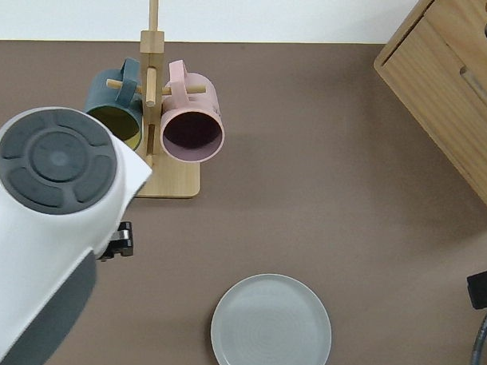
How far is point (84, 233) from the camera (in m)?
0.324
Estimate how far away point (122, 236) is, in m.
0.557
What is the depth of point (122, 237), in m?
0.557
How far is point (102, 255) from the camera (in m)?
0.588
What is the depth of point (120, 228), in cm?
56.0
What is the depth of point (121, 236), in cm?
55.7
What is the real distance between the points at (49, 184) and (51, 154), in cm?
1.9
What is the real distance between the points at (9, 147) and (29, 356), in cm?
12.2
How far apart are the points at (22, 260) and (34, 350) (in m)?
0.056
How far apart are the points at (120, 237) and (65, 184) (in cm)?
25.5
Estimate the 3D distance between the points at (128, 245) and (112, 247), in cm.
5.4
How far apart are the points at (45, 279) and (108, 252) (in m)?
0.277
